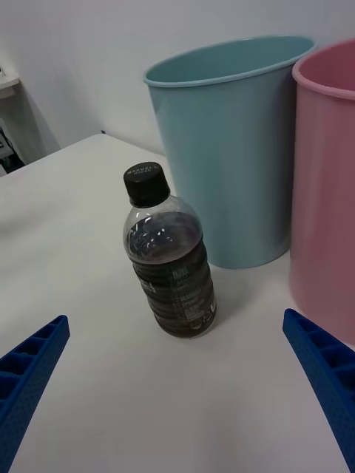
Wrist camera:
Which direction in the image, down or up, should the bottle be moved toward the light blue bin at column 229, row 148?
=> up
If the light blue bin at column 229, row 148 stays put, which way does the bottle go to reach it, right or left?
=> right
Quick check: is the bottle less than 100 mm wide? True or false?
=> true
